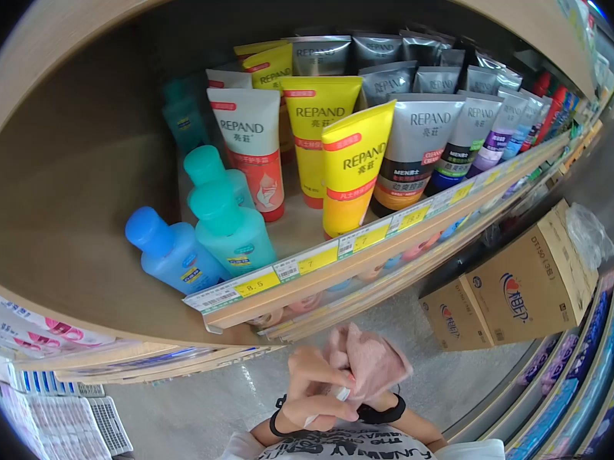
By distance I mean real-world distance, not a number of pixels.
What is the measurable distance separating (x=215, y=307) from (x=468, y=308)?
122.0 cm

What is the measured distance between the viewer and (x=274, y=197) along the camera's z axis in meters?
0.20

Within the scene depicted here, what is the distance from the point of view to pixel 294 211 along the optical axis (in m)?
0.24

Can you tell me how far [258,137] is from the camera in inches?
5.73

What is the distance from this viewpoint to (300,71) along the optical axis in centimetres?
23.0

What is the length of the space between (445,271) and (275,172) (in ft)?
6.05

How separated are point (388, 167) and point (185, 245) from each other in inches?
6.38

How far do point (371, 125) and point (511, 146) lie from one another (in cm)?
29.5

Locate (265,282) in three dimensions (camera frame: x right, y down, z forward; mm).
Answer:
(-35, 44, 193)

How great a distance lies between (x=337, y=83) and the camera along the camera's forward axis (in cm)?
13.5

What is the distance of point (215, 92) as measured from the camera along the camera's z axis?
127 millimetres

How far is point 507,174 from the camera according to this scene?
0.26 metres

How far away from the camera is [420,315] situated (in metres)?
1.35

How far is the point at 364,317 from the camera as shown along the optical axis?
1.40 metres

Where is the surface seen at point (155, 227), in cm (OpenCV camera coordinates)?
(-8.3, -0.1, 10.9)

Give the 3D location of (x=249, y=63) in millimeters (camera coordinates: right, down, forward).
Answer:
(-50, -143, 161)
